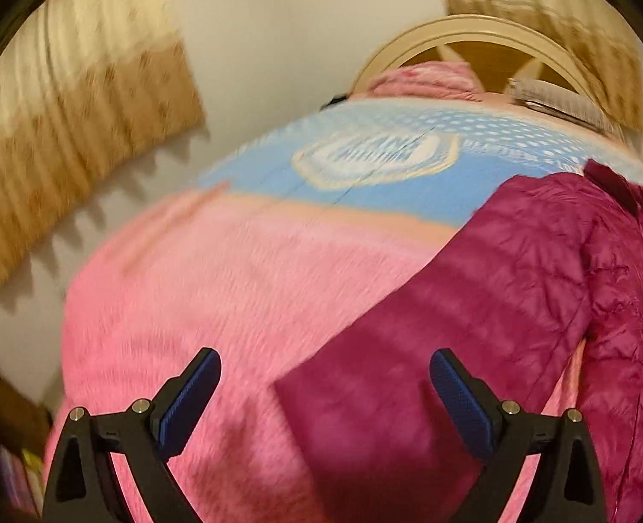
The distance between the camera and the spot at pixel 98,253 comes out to 42.5 cm.
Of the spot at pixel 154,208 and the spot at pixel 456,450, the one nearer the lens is the spot at pixel 456,450.
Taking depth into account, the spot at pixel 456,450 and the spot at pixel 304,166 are 47.8 cm apart.
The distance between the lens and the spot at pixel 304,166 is 47.3 cm.
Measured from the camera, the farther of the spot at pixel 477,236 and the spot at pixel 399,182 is the spot at pixel 399,182.
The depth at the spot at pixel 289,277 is 24.5 cm.
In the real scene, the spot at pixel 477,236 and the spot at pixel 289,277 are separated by 18.3 cm, point to point.
